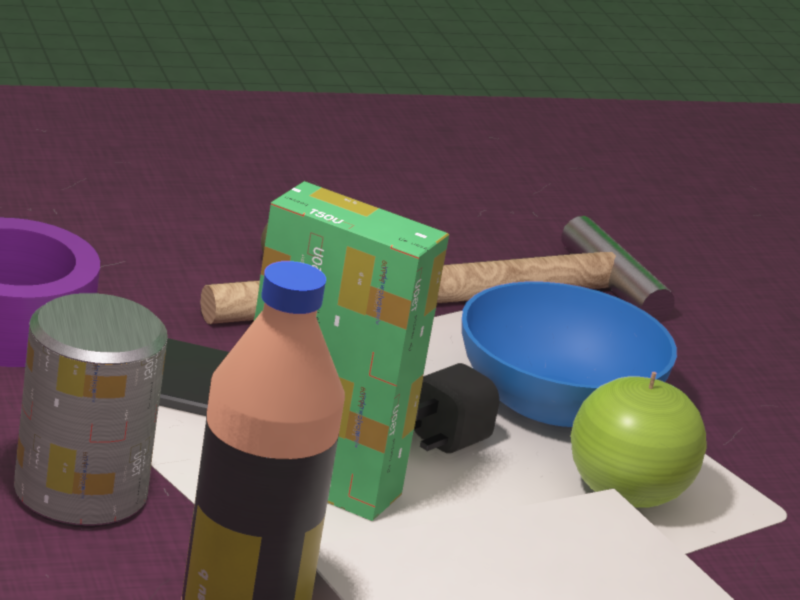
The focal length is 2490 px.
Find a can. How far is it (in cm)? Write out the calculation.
Position in the image: (89, 409)
Edges: (78, 526), (102, 294)
Size in pixels = sqrt((102 - 78)^2 + (526 - 294)^2) = 233 px
Physical size ≈ 12.7 cm
Distance = focal length * physical size / size in pixels = 2490 * 12.7 / 233 = 135.7 cm
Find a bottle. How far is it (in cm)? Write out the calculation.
Position in the image: (267, 451)
Edges: (205, 426), (336, 444)
Size in pixels = sqrt((336 - 205)^2 + (444 - 426)^2) = 132 px
Physical size ≈ 6.5 cm
Distance = focal length * physical size / size in pixels = 2490 * 6.5 / 132 = 122.6 cm
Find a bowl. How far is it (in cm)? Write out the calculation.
Position in the image: (560, 345)
Edges: (462, 329), (665, 380)
Size in pixels = sqrt((665 - 462)^2 + (380 - 329)^2) = 209 px
Physical size ≈ 12.7 cm
Distance = focal length * physical size / size in pixels = 2490 * 12.7 / 209 = 151.3 cm
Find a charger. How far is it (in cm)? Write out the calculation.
Position in the image: (456, 408)
Edges: (449, 452), (465, 365)
Size in pixels = sqrt((465 - 449)^2 + (452 - 365)^2) = 88 px
Physical size ≈ 5.5 cm
Distance = focal length * physical size / size in pixels = 2490 * 5.5 / 88 = 155.6 cm
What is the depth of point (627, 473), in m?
1.431
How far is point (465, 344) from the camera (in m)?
1.533
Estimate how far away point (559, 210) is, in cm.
182.9
